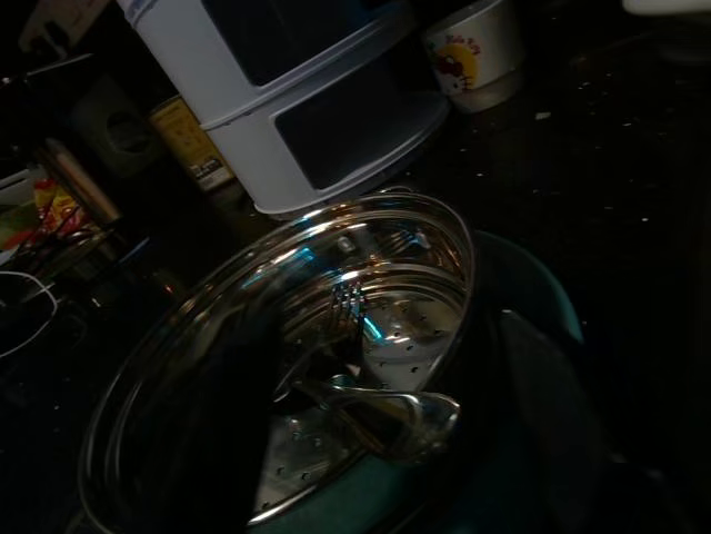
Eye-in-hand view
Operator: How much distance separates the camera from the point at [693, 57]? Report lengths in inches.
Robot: 12.0in
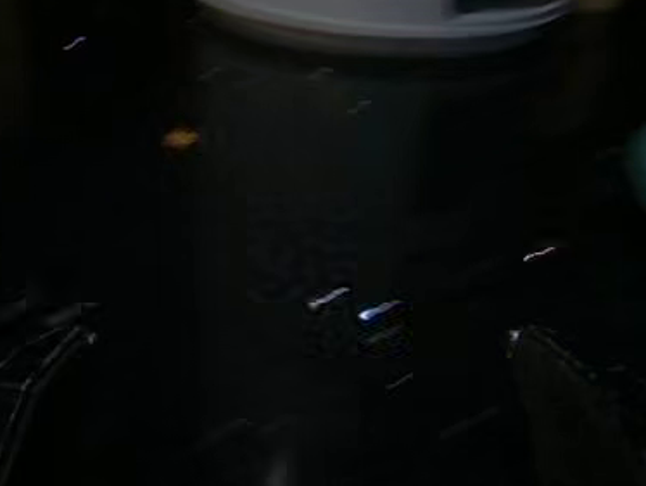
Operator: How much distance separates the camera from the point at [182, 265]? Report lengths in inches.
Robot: 7.8in
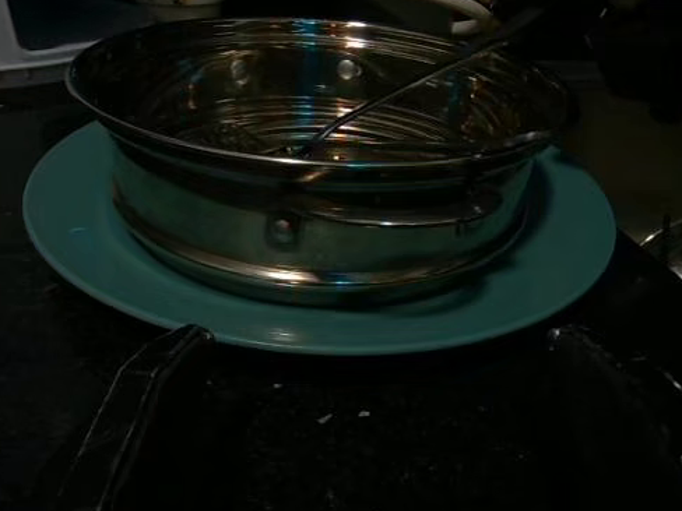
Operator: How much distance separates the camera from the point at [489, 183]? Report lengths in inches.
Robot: 6.2in
